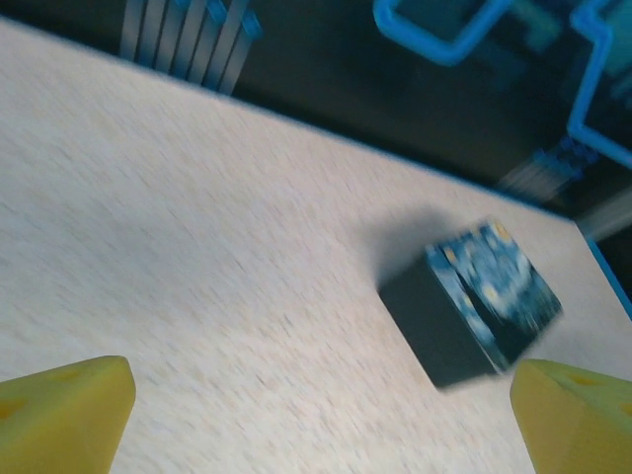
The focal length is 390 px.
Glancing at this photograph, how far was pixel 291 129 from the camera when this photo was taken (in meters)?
0.48

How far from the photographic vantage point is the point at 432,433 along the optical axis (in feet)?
1.14

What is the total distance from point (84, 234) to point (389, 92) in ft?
1.29

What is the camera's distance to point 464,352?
339 mm

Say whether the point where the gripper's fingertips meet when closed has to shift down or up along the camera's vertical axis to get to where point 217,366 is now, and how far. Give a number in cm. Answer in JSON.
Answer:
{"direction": "down", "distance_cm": 6.3}

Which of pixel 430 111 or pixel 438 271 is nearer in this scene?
pixel 438 271

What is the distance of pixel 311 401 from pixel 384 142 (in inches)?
15.55

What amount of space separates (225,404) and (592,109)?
24.82 inches

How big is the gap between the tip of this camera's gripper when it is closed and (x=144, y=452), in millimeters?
206

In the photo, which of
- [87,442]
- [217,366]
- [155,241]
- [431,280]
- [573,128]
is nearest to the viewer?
[87,442]

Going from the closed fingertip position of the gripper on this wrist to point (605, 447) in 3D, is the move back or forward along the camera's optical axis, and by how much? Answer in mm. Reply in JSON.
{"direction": "back", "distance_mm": 29}

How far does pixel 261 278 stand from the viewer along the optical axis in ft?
1.13

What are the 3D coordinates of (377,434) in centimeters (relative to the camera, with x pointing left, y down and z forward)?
(-5.2, 16.5, 32.0)

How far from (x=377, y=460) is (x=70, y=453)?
290 millimetres

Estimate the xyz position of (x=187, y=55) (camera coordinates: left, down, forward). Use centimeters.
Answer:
(14.4, -20.2, 42.7)

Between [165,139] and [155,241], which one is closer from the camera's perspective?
[155,241]

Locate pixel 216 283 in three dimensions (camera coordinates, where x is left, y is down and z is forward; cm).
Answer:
(8.3, 4.0, 32.2)

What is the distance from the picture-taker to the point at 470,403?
387 millimetres

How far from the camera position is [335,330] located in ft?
1.16

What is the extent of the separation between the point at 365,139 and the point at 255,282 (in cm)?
31.6

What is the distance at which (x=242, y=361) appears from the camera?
0.30 metres

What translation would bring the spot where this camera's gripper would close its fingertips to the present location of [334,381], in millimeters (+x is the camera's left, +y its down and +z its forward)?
(-14, 89, 233)

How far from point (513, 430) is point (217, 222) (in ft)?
1.21

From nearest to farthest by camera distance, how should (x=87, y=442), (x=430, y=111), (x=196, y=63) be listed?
(x=87, y=442), (x=196, y=63), (x=430, y=111)

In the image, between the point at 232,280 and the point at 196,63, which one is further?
the point at 196,63

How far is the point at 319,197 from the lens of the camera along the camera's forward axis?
17.38 inches

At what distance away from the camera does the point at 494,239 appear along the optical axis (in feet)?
1.42
